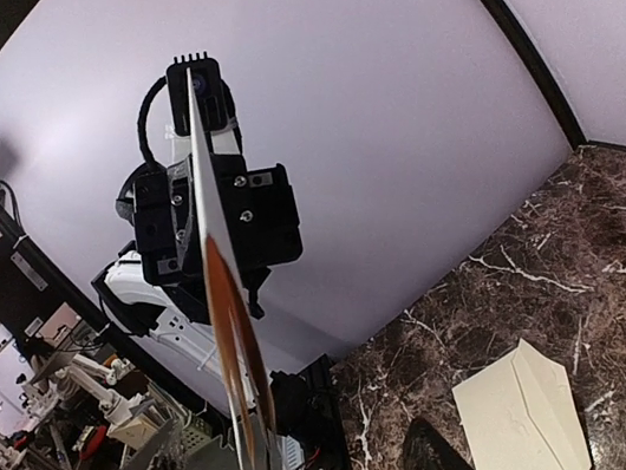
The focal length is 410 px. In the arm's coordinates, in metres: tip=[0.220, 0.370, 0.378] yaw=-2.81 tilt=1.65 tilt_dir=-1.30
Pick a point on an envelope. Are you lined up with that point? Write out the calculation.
Envelope: at (523, 432)
Spot straight below the gripper: below the image
Error right in the image: about 0.034 m
Error up in the image: about 0.206 m
Image right, in the arm's axes = (cos(yaw), sin(yaw)) = (cos(-2.81), sin(-2.81)) = (-0.946, -0.326)
Image up, in the arm's axes = (-sin(yaw), cos(yaw)) = (0.326, -0.946)
Move = error right * image right + error up * image up = 0.034 * (-0.946, -0.326) + 0.206 * (0.326, -0.946) = (0.035, -0.206) m
New position = tip + move = (0.220, 0.370) + (0.035, -0.206) = (0.255, 0.164) m
Distance to move = sqrt(0.035^2 + (-0.206)^2) = 0.209 m
Lined up (within 0.02 m)? 0.209 >= 0.02, so no
